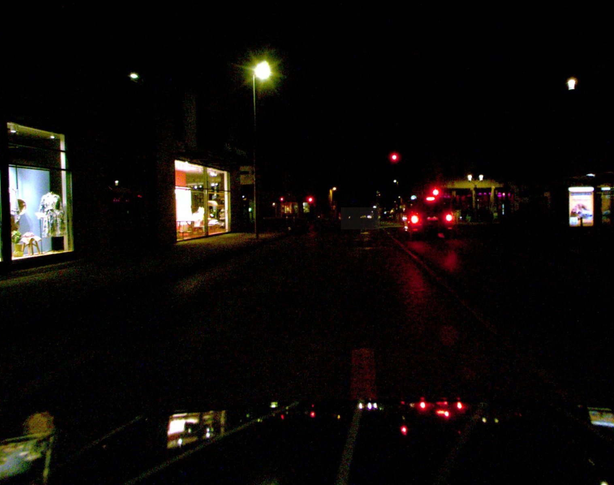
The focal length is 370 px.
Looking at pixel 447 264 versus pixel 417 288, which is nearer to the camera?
pixel 417 288

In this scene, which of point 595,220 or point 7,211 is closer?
point 7,211

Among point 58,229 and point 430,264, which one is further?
point 58,229

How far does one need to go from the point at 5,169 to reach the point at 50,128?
1.69 meters

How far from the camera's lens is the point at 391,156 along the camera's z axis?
106 feet

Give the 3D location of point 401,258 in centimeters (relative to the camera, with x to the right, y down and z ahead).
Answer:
(321, 51, 1143)

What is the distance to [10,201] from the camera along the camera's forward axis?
10.4 m

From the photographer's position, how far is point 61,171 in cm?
1135

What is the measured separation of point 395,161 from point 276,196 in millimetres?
24706

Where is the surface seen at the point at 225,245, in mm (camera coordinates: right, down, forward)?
(-3040, 109, 16464)

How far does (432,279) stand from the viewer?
7944 mm

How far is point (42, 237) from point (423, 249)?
37.8 ft

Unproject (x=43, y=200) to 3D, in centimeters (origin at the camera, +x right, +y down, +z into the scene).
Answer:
(-698, -121, 1152)

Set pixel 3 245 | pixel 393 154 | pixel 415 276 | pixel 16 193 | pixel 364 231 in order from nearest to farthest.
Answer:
pixel 415 276 < pixel 3 245 < pixel 16 193 < pixel 364 231 < pixel 393 154

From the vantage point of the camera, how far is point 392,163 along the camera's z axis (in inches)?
1286

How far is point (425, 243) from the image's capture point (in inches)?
607

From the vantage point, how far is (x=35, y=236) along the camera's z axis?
11439mm

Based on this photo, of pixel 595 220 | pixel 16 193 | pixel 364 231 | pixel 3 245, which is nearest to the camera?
pixel 3 245

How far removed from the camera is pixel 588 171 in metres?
31.4

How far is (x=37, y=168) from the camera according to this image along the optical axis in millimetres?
12508

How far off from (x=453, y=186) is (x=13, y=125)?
3473cm

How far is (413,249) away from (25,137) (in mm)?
12339

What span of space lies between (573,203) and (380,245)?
9659 millimetres
